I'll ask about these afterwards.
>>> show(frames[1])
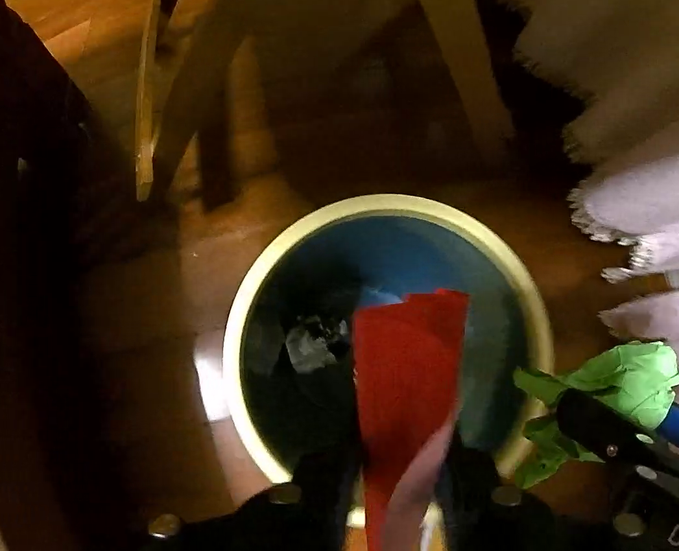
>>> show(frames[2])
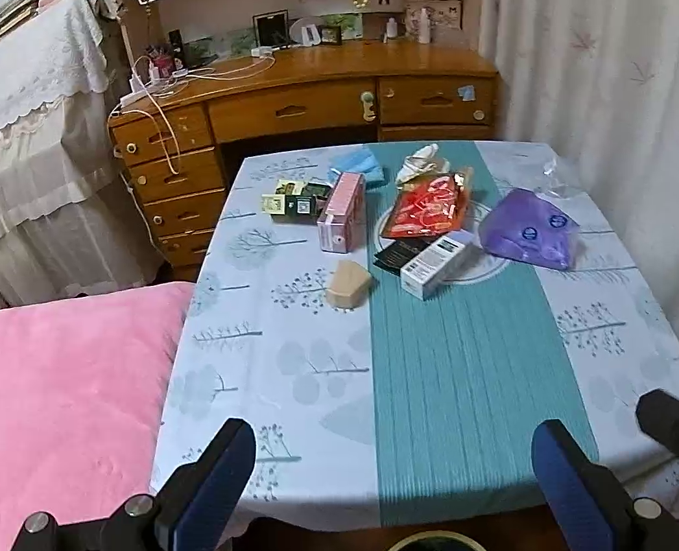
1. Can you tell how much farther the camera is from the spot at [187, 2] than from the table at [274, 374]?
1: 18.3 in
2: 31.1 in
2: 31.1 in
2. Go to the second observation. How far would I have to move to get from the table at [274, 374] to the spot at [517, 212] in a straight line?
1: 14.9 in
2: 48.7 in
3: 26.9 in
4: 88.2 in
1: 14.9 in
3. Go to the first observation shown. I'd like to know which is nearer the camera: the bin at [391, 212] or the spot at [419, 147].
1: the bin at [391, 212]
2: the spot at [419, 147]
1: the bin at [391, 212]
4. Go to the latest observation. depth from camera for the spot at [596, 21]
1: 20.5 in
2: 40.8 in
1: 20.5 in
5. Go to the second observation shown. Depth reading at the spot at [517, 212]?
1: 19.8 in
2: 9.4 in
1: 19.8 in
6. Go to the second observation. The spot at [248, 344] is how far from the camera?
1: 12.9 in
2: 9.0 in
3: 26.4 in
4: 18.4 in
4: 18.4 in
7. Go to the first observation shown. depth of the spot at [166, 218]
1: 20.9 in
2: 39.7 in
1: 20.9 in
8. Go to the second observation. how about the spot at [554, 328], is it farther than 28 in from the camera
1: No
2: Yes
1: No
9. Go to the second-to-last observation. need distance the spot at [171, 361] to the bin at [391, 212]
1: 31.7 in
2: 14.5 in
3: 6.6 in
2: 14.5 in
